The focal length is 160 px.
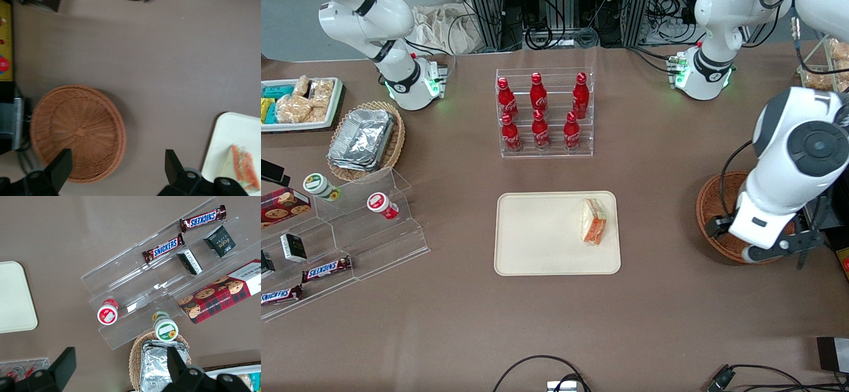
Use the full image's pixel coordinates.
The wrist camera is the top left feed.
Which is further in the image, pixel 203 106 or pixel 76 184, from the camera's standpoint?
pixel 76 184

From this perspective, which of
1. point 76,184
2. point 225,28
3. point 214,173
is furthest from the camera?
point 76,184

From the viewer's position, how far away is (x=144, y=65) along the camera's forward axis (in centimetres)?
45.5

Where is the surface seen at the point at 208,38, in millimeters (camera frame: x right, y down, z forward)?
(207, -167, 423)

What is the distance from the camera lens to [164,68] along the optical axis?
44.8 cm

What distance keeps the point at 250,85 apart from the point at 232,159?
20.2cm

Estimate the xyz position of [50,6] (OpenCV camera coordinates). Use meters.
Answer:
(-0.231, -0.266, 0.447)

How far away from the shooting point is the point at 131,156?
49.2cm

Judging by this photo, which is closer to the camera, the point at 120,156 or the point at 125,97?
the point at 120,156

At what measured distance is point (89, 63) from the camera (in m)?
0.476

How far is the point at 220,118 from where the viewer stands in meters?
0.438

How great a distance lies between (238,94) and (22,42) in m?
0.661

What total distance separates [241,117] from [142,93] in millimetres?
280

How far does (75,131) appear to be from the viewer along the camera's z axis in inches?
19.41

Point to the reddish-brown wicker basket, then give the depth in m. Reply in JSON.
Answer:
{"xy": [77, 131], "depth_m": 0.491}

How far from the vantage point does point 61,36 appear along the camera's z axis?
0.479 m

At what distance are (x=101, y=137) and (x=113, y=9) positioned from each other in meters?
0.375

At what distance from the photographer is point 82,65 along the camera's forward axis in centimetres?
48.0
